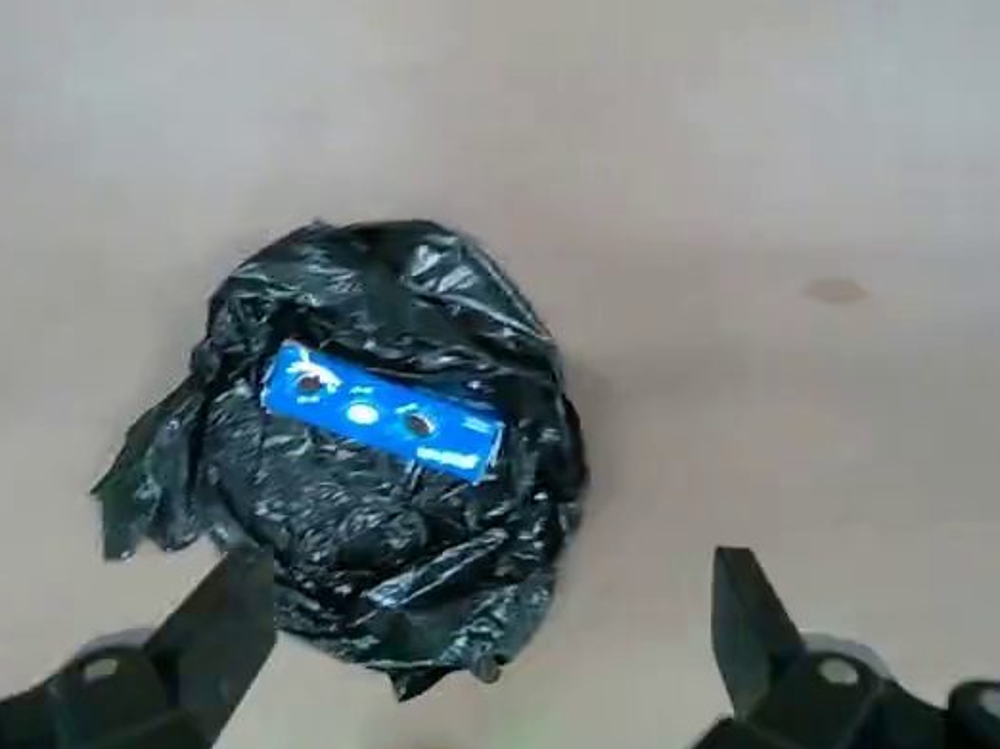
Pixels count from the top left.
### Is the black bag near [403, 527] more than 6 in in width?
Yep

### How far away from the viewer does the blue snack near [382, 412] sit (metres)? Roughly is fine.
Looks like 0.56 m.

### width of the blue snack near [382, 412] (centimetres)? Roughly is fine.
I'd estimate 5 cm.

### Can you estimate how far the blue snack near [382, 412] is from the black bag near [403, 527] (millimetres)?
135 mm

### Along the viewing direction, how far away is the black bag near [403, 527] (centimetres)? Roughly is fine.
About 64 cm from the camera.

